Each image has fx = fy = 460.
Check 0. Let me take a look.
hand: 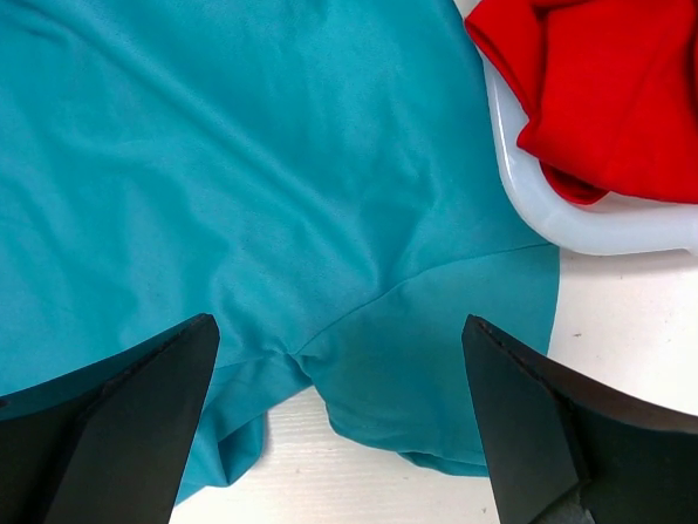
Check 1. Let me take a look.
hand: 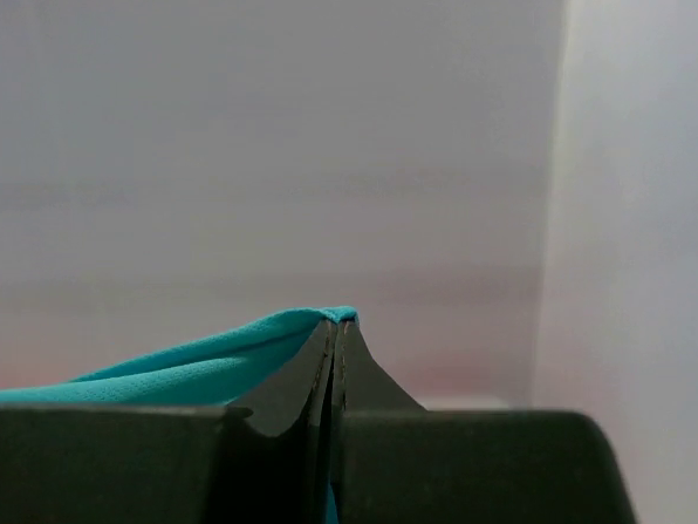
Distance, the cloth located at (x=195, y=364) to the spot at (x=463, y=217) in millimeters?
700
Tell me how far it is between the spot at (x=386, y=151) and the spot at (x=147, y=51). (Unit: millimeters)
412
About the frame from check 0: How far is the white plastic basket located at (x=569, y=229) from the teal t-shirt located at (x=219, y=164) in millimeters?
184
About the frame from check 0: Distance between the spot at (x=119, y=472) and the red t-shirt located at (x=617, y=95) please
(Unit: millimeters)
180
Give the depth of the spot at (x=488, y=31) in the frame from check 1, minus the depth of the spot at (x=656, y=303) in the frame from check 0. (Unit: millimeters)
453
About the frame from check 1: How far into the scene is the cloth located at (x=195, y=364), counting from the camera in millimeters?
146
